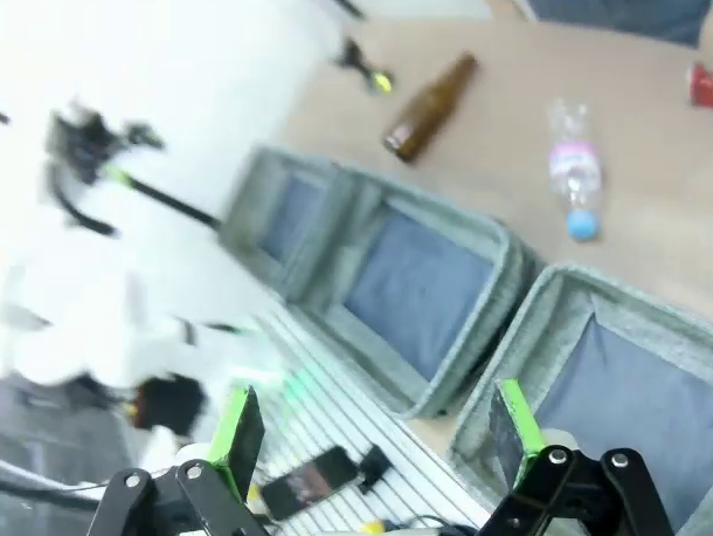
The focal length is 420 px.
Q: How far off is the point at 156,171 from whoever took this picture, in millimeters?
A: Roughly 1152 mm.
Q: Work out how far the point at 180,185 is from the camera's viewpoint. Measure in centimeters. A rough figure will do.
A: Roughly 121 cm.
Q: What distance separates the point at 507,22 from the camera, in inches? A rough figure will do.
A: Roughly 23 in.
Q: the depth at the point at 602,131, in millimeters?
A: Roughly 434 mm.
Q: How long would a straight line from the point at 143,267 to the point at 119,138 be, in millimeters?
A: Roughly 769 mm.
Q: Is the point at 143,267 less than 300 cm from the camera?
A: Yes.
